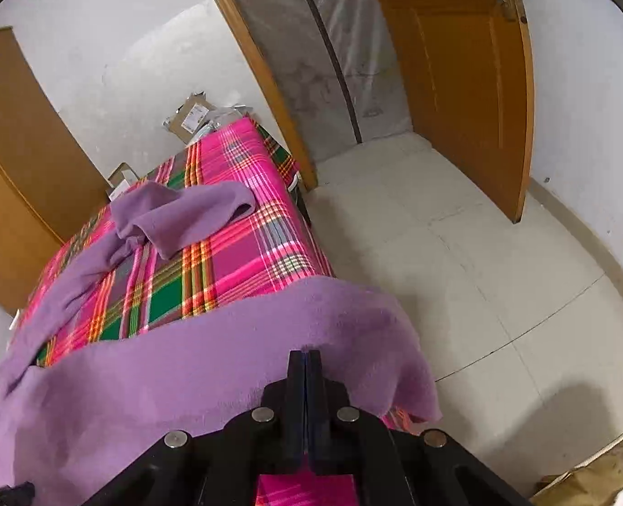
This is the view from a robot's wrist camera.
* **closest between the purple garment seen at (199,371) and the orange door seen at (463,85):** The purple garment
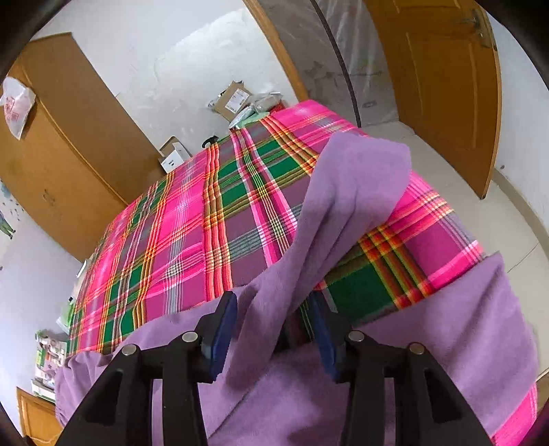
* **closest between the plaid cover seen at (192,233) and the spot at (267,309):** The spot at (267,309)
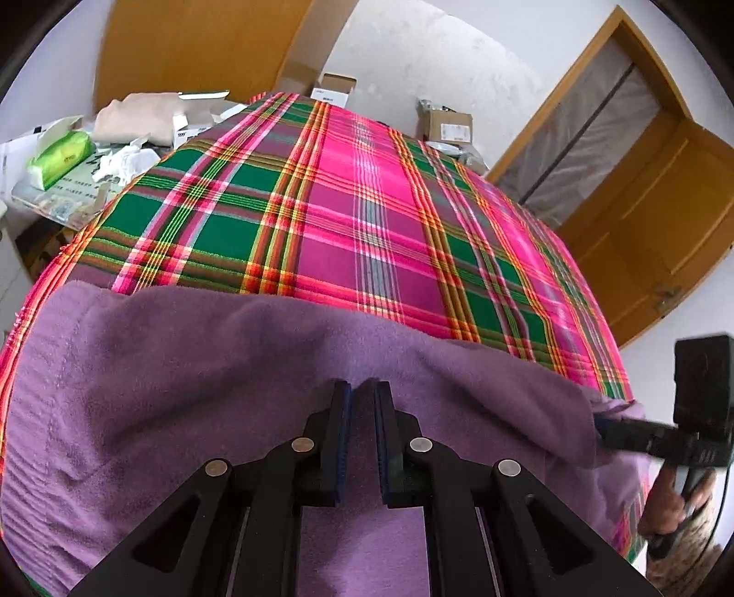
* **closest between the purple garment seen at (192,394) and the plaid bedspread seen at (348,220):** The purple garment
